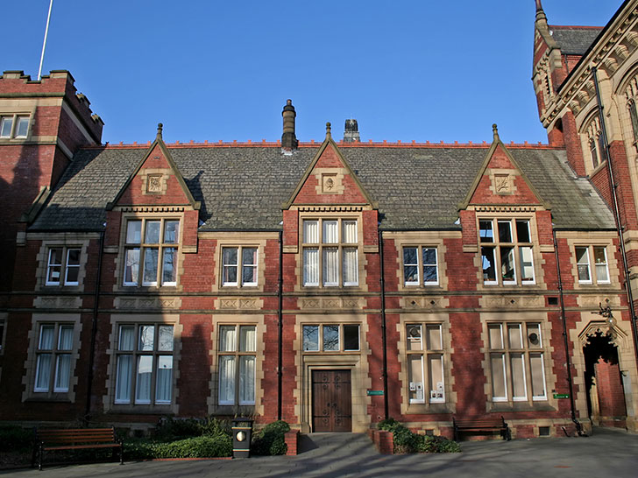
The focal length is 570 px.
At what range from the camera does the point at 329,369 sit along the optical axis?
69.4 ft

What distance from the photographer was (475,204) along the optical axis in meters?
22.8

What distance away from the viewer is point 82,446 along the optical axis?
51.0 feet

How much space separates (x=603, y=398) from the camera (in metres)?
24.7

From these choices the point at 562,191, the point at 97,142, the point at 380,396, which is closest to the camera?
the point at 380,396

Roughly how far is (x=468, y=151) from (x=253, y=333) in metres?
14.2

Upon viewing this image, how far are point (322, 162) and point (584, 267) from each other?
1137 centimetres

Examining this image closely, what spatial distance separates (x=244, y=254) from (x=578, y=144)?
16783 mm

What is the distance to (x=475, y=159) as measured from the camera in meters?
27.2

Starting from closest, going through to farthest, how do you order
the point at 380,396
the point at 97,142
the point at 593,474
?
1. the point at 593,474
2. the point at 380,396
3. the point at 97,142

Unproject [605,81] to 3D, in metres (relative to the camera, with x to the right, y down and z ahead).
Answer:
(12.13, -6.67, 23.78)

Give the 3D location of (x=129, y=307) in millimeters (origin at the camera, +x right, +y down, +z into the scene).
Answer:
(-7236, 2625, 21749)

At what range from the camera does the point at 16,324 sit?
2159cm

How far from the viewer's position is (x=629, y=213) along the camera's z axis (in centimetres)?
2224

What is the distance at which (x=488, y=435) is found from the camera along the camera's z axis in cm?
2031

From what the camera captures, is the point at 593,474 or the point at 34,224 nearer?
the point at 593,474

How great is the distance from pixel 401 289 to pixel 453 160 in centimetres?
852

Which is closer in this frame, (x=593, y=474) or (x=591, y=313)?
(x=593, y=474)

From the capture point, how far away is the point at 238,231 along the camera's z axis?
22422 mm

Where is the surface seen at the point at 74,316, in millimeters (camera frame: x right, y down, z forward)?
(-9262, 2944, 21677)

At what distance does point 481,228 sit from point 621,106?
7.68 meters

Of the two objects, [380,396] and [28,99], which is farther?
[28,99]

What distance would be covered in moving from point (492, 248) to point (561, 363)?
5063 millimetres
